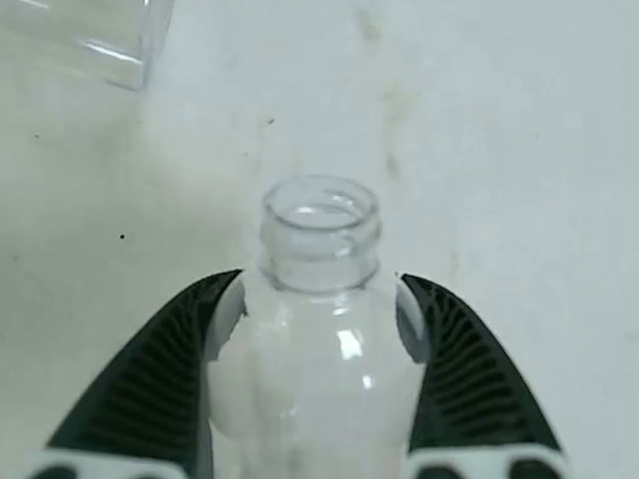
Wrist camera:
Which would the camera see as farther away: the surface at (x=91, y=72) or the surface at (x=606, y=238)?
the surface at (x=606, y=238)
Which would the camera see as farther away: the surface at (x=571, y=50) or the surface at (x=96, y=416)?
the surface at (x=571, y=50)
How far does the surface at (x=96, y=416) sit from the surface at (x=282, y=190)? Give it in cm. Roughly is fine. Say it as you would aloud.
nine centimetres
What is the depth value of the surface at (x=589, y=200)? Give it in cm. Roughly is fine. Say it as you would aloud.
nineteen centimetres
Along the viewing direction, how far away is the surface at (x=454, y=276)? Give it in cm. Roughly is fine. Say it as you would aloud.
eighteen centimetres
Find the depth of the surface at (x=282, y=190). Give it in cm. Roughly is fine. Say it as you would aloud.
seventeen centimetres
